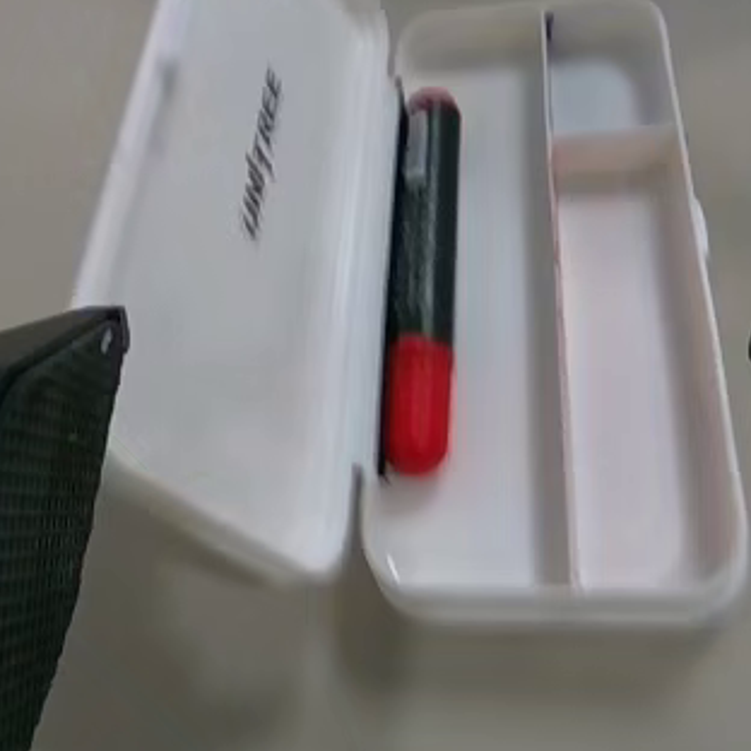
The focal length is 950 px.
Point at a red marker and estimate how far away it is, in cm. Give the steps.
Pixel: (422, 282)
Edges: (387, 284), (452, 287)
Size in pixels = √((452 - 387)² + (287 - 284)²) = 65 px
Real size ≈ 1.7 cm
Depth = focal length · real size / size in pixels = 950 · 1.7 / 65 = 24.8 cm
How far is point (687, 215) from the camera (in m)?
0.24
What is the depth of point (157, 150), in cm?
17.7
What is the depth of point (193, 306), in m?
0.18
